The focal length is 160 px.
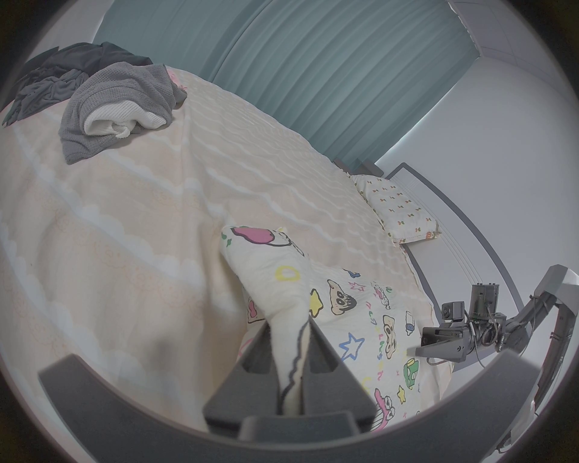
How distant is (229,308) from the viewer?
0.110 meters

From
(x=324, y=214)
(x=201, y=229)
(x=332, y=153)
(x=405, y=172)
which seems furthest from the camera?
(x=332, y=153)

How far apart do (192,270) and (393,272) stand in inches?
20.10

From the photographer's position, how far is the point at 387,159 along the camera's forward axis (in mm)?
1339

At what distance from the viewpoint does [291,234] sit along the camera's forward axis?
0.217 metres

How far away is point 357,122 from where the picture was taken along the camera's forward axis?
1178 millimetres

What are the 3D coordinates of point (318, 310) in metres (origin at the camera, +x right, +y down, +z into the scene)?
(0.021, 0.056, 0.103)

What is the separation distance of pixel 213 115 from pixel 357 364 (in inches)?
21.75

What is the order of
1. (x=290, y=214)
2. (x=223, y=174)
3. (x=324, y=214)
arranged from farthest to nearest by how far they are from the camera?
(x=324, y=214), (x=290, y=214), (x=223, y=174)

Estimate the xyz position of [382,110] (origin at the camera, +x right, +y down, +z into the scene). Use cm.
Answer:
(85.8, -110.8, 106.6)

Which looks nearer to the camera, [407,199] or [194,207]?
[194,207]

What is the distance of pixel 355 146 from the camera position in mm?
1361

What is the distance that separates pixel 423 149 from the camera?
100.5 centimetres

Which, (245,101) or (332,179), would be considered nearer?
(332,179)

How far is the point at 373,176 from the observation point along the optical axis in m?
1.091

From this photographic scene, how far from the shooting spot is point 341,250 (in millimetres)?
280

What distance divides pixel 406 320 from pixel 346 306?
11.7 centimetres

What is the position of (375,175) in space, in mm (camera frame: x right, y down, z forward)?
(795, -513, 1260)

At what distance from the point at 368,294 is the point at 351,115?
60.85 inches

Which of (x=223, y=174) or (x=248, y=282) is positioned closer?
(x=248, y=282)

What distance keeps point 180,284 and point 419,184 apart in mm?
1457

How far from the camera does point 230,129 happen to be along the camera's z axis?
33.9 cm

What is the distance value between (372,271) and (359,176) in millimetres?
990
